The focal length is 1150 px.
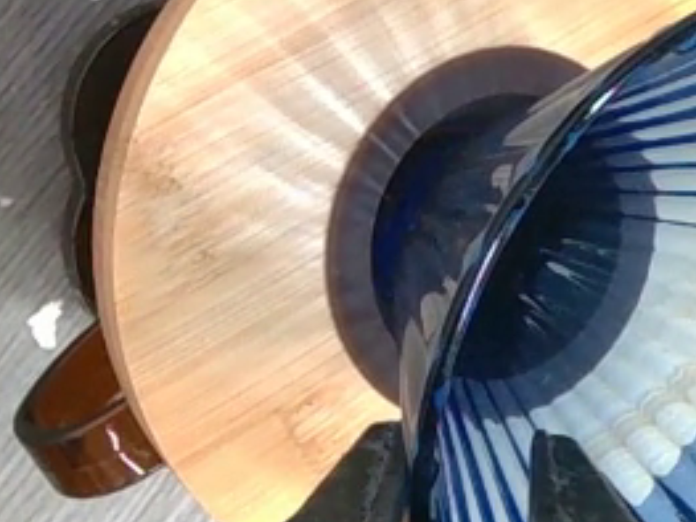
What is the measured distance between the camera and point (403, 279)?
163 millimetres

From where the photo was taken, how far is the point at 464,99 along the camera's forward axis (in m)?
0.169

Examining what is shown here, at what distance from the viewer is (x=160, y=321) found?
0.157m

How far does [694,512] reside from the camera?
0.168m

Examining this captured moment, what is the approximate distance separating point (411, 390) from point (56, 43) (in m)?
0.137

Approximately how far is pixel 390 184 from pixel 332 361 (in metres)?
0.027

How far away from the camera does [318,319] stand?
6.56 inches

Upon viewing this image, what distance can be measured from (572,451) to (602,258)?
0.066 m

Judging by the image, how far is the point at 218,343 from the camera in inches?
6.34

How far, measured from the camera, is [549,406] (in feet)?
0.588

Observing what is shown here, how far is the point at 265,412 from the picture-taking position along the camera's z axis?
166mm

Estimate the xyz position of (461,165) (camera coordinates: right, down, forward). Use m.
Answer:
(0.016, -0.013, 0.158)

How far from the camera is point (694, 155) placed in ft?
0.557

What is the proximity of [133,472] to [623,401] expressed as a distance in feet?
0.259

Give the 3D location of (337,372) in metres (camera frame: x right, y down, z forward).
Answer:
(-0.001, 0.016, 0.170)

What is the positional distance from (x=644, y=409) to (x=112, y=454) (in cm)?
8.4

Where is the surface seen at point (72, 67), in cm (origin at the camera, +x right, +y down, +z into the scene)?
(-5.4, -3.8, 23.8)
